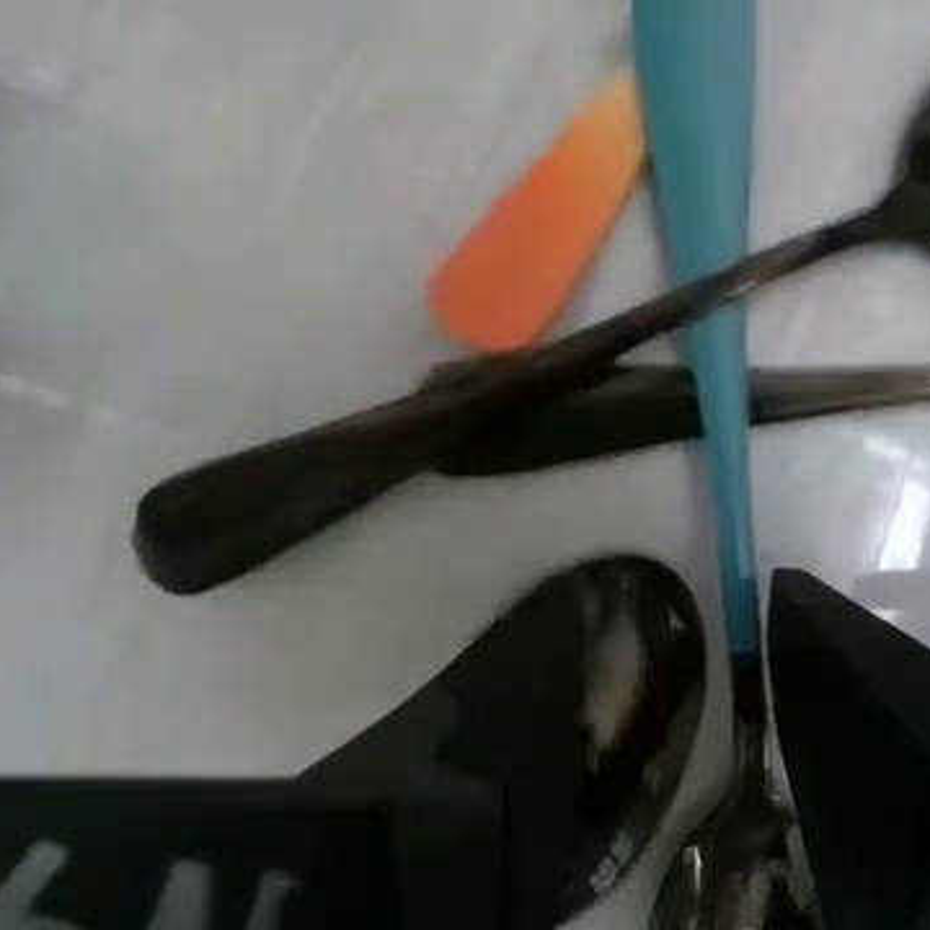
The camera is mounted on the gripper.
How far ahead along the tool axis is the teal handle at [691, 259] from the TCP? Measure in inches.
Approx. 0.8 inches.

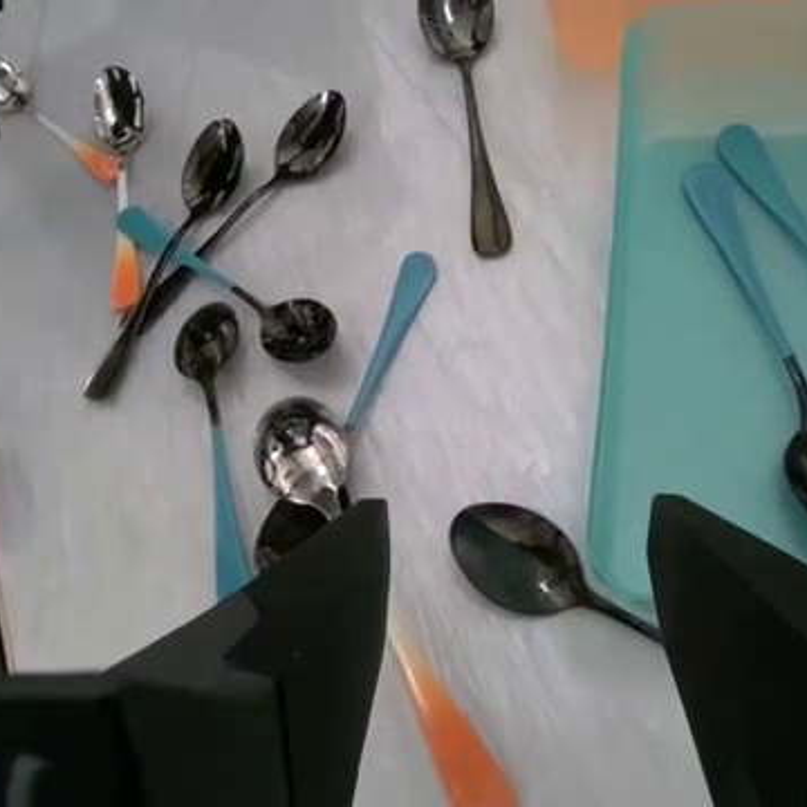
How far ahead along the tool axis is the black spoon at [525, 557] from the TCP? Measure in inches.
Approx. 5.6 inches.

